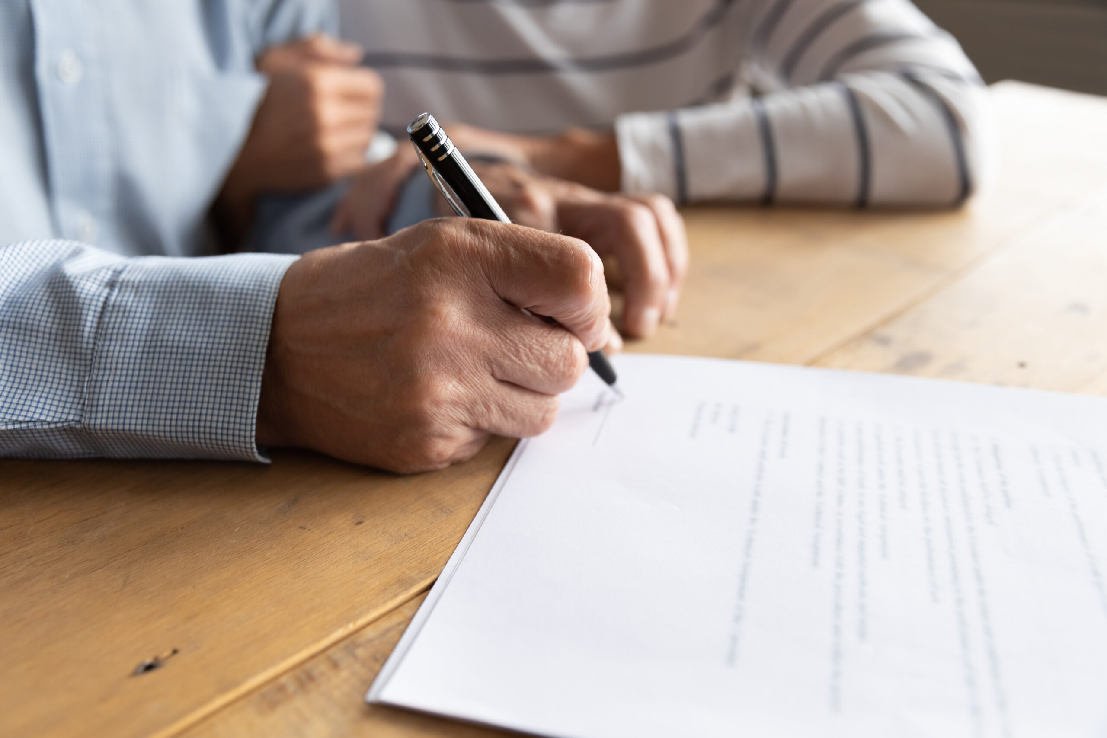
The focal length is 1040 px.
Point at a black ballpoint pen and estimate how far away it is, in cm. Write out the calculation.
Location: (471, 197)
Edges: (414, 119), (620, 394)
Size in pixels = √((620 - 414)² + (394 - 119)²) = 344 px
Real size ≈ 11.5 cm
Distance = focal length × real size / size in pixels = 1040 × 11.5 / 344 = 34.8 cm
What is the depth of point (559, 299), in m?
0.33
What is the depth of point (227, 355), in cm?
35.0
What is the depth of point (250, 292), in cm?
35.9
